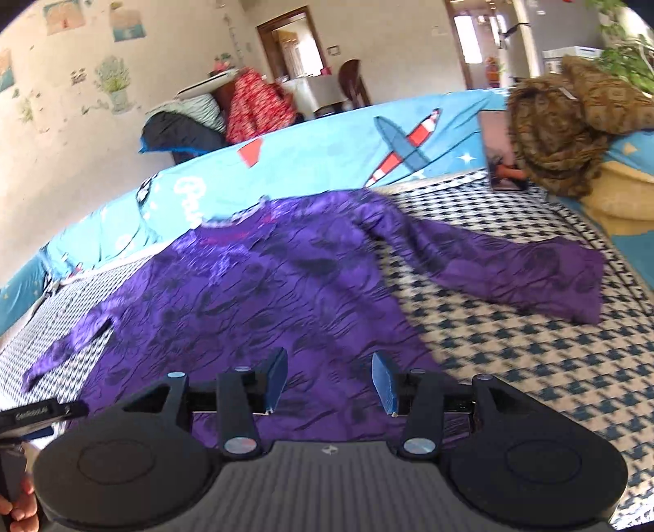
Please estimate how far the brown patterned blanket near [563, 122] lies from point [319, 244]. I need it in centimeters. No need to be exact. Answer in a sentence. Between the brown patterned blanket near [563, 122] and point [319, 244], the distance is 37 cm.
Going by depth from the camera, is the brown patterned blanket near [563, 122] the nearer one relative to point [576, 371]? No
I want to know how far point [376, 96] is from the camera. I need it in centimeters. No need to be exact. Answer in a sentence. Point [376, 96] sits 340 cm from the camera.
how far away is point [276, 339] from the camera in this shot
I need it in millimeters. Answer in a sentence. The camera sees point [276, 339] at a depth of 317 mm.
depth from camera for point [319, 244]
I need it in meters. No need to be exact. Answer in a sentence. From the viewpoint of this photo, point [319, 244] is 0.43 m away.
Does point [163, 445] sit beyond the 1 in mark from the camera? Yes
